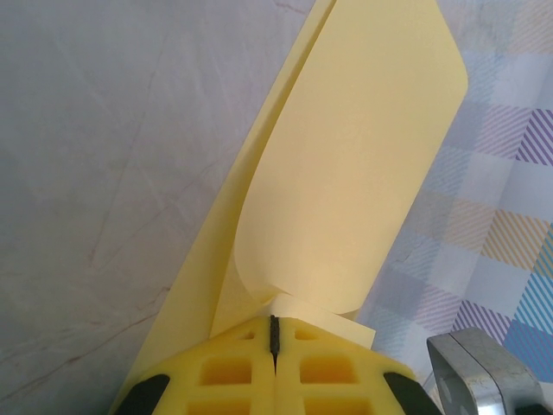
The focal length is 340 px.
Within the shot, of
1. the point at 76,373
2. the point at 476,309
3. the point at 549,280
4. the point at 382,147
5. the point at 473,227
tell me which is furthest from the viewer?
the point at 476,309

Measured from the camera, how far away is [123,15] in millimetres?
43

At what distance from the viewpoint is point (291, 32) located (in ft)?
0.219

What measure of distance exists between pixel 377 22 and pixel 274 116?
45 millimetres

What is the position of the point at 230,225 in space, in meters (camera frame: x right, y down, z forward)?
(-0.009, 0.003, 0.071)

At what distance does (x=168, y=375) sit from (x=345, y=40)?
8.3 centimetres

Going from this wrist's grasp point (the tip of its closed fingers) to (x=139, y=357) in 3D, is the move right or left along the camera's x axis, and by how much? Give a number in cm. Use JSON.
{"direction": "left", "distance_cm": 2.5}

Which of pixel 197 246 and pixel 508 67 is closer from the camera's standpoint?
pixel 197 246

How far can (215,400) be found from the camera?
57mm

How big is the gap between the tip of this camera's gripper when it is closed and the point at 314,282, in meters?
0.022

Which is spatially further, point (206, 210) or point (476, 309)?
point (476, 309)

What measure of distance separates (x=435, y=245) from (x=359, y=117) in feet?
0.594

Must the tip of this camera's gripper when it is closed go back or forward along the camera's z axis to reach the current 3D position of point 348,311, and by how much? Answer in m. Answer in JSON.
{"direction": "forward", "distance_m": 0.043}

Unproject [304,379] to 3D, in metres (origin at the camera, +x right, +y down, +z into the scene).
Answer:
(0.007, 0.035, 0.069)

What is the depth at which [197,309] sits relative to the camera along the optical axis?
0.071m

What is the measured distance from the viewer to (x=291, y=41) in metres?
0.068

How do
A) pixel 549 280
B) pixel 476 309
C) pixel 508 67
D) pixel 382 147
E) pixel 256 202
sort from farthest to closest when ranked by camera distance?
1. pixel 476 309
2. pixel 549 280
3. pixel 508 67
4. pixel 382 147
5. pixel 256 202

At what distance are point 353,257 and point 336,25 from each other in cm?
7.7

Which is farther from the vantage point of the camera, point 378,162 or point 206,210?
point 378,162

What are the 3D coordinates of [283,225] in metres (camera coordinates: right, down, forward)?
(0.003, 0.004, 0.085)

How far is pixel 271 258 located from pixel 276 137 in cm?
3.0

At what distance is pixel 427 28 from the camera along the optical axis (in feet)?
0.370

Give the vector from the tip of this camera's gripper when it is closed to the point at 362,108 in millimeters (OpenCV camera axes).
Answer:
(25, -64, 3)

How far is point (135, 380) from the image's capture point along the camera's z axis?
6.3 cm

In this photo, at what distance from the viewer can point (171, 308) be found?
0.213ft

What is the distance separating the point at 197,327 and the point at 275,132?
4.5 cm

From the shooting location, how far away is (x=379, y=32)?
92 millimetres
